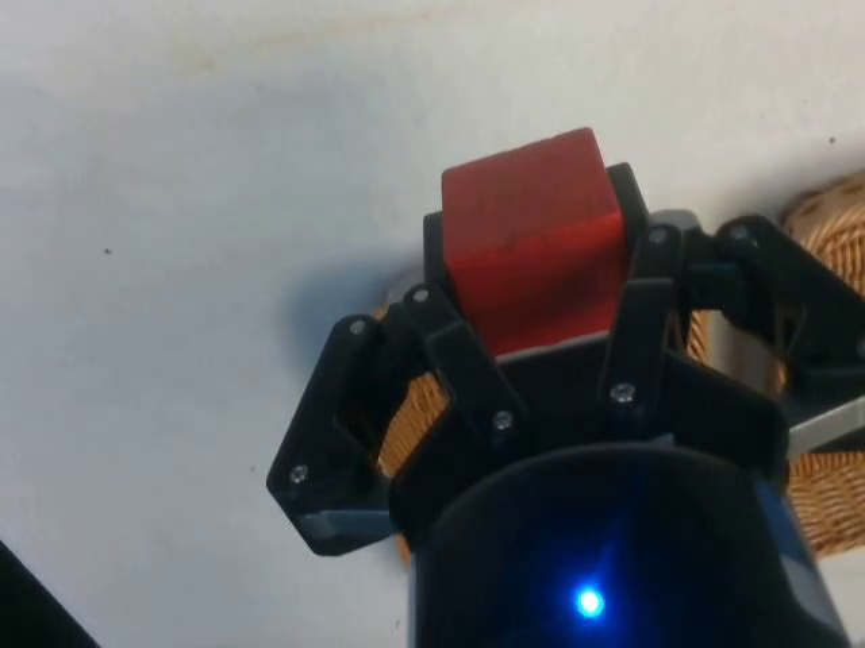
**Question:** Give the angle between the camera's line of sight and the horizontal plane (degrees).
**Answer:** Approx. 51 deg.

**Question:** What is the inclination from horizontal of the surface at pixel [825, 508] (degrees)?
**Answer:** Approx. 63 deg.

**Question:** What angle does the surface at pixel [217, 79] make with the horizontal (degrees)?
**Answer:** Approx. 0 deg.

